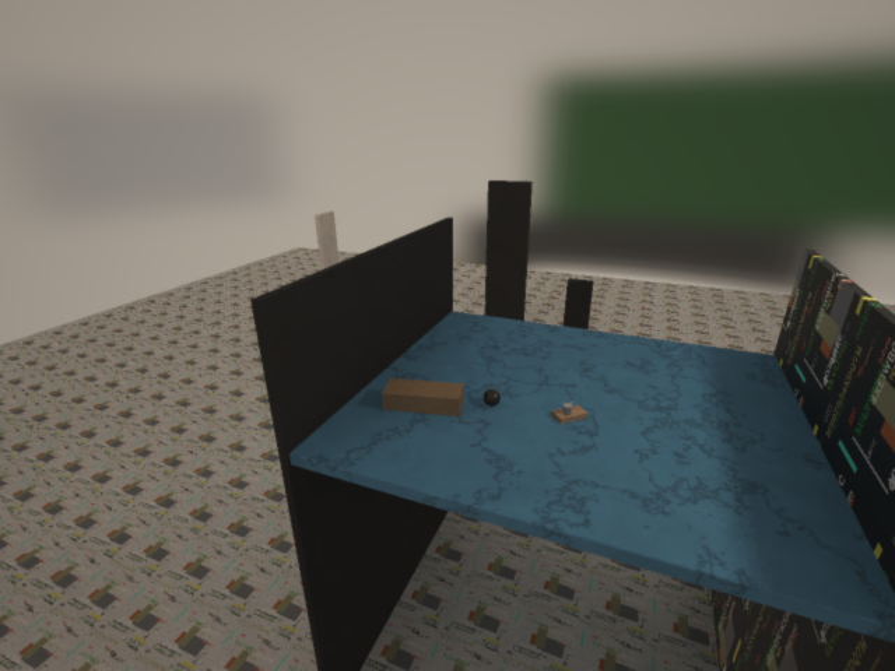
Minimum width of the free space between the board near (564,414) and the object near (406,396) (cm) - 21 centimeters
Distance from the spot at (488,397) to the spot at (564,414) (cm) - 18 centimeters
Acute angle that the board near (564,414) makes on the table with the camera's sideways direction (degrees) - 21 degrees
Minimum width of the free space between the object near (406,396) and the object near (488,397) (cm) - 5 centimeters
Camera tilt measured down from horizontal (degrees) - 23 degrees
